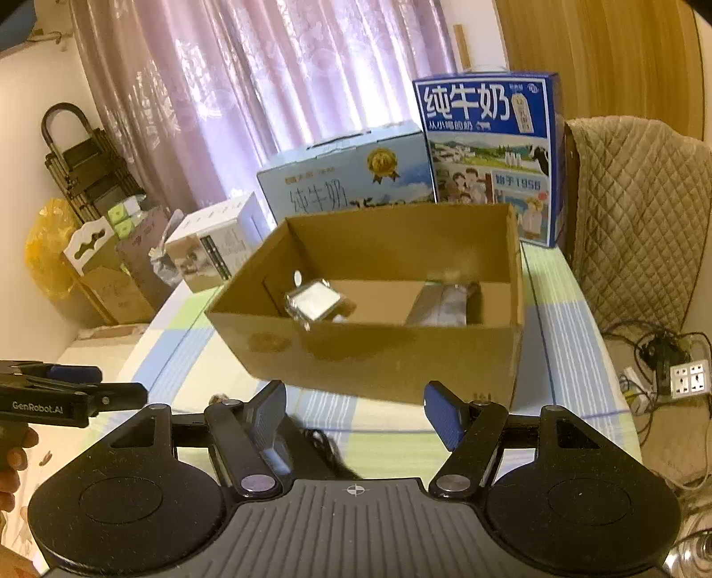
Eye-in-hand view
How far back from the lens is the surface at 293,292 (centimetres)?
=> Roughly 47.8 centimetres.
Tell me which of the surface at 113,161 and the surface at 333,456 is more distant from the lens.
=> The surface at 113,161.
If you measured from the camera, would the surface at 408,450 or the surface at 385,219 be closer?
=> The surface at 408,450.
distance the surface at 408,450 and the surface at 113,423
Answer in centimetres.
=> Roughly 47.7 centimetres.
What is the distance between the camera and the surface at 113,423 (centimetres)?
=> Roughly 42.7 centimetres.
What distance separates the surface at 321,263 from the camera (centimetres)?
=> Roughly 53.2 centimetres.
